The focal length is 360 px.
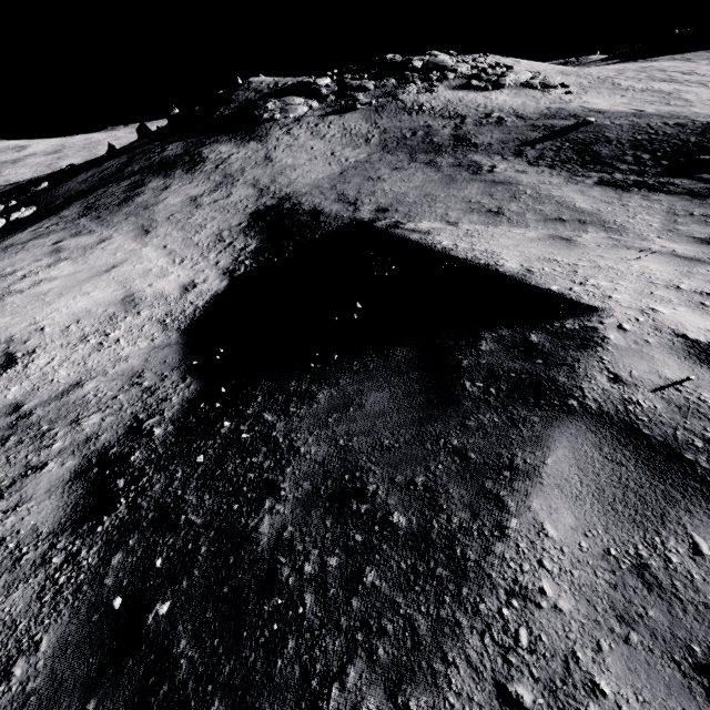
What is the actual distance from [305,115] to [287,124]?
5.35 feet

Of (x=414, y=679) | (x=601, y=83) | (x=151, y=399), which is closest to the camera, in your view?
(x=414, y=679)

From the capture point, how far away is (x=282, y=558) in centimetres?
205

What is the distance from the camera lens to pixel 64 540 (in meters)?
2.66

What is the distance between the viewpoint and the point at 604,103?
16.9 metres

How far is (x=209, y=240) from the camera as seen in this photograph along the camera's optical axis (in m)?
9.51

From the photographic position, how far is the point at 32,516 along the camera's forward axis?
2906mm

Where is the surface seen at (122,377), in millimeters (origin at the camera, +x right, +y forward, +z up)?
(-3299, 5039, -323)

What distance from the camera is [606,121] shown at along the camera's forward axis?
12.9m

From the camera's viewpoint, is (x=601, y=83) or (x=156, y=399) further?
(x=601, y=83)

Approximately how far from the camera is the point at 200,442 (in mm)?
3420

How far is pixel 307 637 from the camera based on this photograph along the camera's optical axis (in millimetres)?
1648

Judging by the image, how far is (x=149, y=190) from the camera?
512 inches

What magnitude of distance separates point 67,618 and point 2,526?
4.28ft

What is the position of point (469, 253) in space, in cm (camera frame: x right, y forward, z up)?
(167, 518, 148)

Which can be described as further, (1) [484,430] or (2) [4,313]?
(2) [4,313]

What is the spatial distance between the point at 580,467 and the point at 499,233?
5456 millimetres

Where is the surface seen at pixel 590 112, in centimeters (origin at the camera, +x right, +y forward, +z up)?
(968, 1458, 995)

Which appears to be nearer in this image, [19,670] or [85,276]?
[19,670]

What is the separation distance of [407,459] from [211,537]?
1399mm

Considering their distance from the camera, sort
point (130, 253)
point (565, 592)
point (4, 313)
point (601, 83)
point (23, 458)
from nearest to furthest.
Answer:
point (565, 592), point (23, 458), point (4, 313), point (130, 253), point (601, 83)

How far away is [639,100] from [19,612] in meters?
25.5

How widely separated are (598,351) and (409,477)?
70.9 inches
